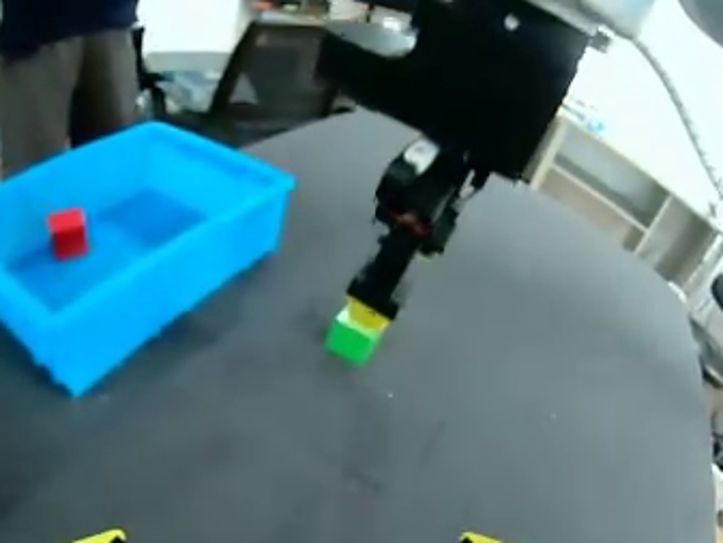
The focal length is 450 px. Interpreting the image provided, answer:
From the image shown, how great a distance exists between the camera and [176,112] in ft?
3.899

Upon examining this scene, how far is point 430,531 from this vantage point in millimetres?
231

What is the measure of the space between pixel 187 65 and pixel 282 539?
7.593 feet

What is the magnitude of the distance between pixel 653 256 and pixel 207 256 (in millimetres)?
2925

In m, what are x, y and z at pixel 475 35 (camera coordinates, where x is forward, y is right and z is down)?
(0.154, 0.046, -0.092)

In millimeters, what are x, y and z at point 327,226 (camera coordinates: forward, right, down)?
(454, -33, -46)

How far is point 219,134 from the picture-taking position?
1.182 m

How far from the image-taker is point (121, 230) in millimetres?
356

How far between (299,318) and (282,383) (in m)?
0.065

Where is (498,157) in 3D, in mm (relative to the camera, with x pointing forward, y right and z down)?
(175, 56, -48)

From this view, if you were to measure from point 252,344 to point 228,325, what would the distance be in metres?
0.024

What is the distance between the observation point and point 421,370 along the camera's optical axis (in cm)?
33.5

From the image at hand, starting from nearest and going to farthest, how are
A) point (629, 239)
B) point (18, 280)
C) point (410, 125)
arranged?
point (410, 125) → point (18, 280) → point (629, 239)

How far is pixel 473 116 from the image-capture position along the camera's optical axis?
0.560 feet

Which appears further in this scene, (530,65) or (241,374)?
(241,374)

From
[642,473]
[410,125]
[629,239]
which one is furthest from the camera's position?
[629,239]

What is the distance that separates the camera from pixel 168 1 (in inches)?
70.01

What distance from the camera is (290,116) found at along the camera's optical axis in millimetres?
1318

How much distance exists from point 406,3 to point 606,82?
1330 mm

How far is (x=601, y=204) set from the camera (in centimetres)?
254.3

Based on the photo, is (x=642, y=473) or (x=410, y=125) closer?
(x=410, y=125)

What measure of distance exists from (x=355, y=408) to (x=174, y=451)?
0.119 metres

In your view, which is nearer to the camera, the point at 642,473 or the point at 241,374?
the point at 241,374
